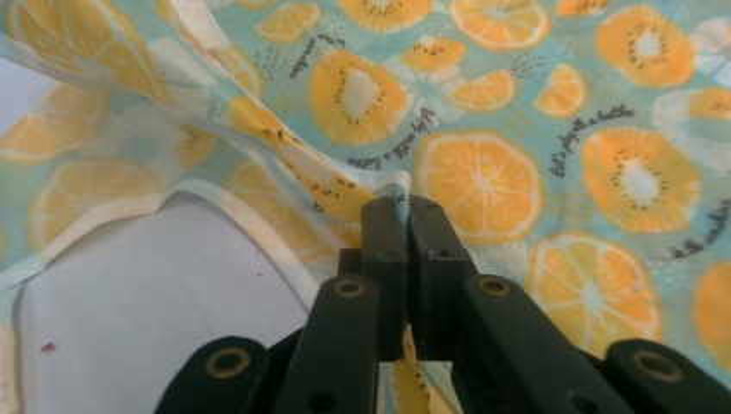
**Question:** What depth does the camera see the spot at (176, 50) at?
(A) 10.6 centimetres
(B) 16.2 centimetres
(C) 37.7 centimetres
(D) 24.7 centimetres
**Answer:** A

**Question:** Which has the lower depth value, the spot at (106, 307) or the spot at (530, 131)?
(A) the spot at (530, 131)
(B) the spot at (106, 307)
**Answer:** B

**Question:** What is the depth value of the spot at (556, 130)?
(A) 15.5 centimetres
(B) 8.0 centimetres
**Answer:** A

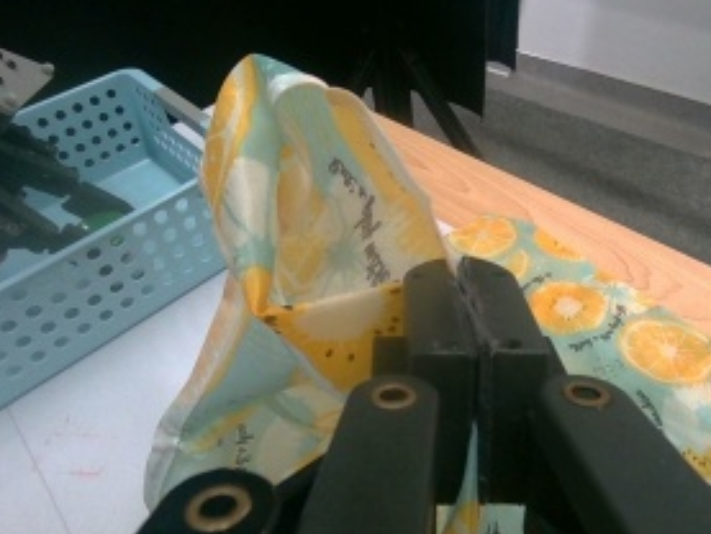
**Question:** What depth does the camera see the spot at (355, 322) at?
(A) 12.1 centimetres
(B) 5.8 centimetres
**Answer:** A

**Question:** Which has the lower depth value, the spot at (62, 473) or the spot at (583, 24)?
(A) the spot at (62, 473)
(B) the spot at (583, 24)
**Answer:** A

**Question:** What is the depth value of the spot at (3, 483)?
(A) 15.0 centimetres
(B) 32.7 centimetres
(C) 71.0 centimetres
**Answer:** B

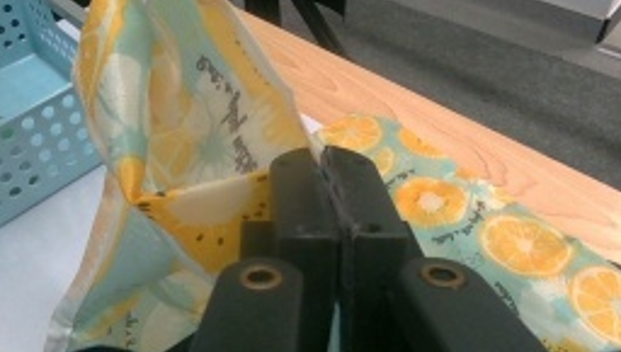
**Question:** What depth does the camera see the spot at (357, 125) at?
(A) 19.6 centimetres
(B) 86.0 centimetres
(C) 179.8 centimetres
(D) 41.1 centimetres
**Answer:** D

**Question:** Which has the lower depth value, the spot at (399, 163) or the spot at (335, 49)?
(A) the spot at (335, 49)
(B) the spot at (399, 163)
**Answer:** B

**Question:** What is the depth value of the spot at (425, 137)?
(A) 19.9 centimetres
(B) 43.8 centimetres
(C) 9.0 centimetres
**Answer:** B

